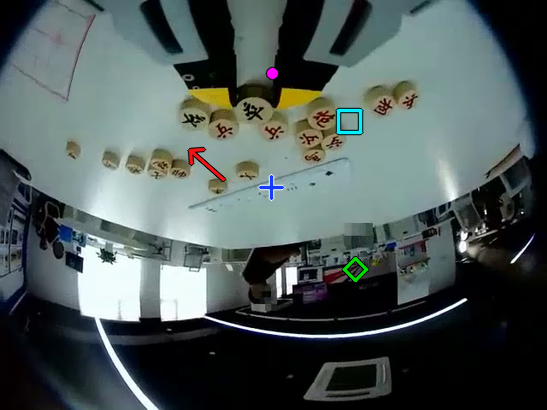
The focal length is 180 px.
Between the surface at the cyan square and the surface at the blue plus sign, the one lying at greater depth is the surface at the blue plus sign.
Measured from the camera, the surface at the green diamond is 442 cm away.
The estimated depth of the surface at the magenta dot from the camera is 11 cm.
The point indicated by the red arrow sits 18 cm from the camera.
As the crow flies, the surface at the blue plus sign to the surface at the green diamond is 552 cm.
